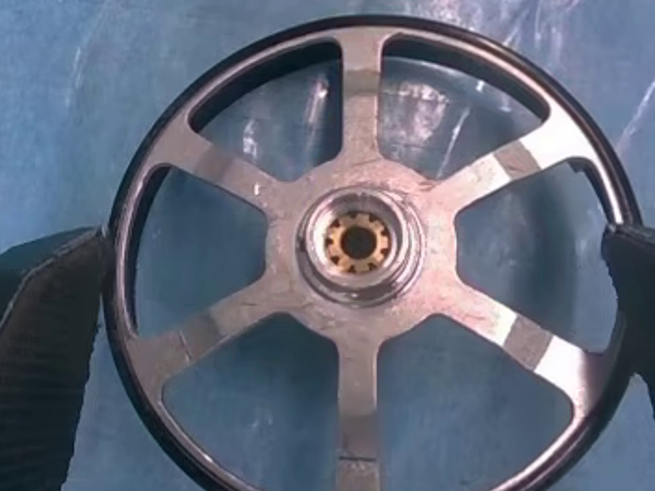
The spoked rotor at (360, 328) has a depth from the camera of 10.7 centimeters.
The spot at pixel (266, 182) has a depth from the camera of 11.2 centimeters.
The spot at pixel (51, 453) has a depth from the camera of 8.2 centimeters.
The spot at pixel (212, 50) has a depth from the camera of 13.8 centimeters.
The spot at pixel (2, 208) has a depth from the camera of 13.8 centimeters.
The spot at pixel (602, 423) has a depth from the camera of 10.5 centimeters.
